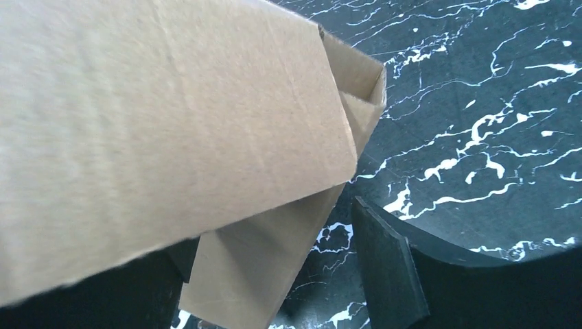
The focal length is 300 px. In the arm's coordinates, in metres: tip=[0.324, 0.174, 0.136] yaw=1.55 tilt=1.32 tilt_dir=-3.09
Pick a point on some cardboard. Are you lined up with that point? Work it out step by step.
Cardboard: pixel (251, 253)
Spot straight below the gripper: (320, 245)
Gap right in the image ≈ -0.018 m
Gap up in the image ≈ -0.022 m
Image right, in the arm's axes = (cos(yaw), sin(yaw)) = (cos(1.55), sin(1.55)) = (0.021, 1.000)
Image up, in the arm's axes = (-sin(yaw), cos(yaw)) = (-1.000, 0.021)
Move = gap right × image right + gap up × image up = -0.018 × (0.021, 1.000) + (-0.022) × (-1.000, 0.021) = (0.022, -0.018) m
Goal = tip + move = (0.324, 0.174) + (0.022, -0.018) = (0.346, 0.156) m
Length of the move = √(0.022² + (-0.018)²) = 0.028 m
Lined up (within 0.02 m)? 0.028 ≥ 0.02, so no
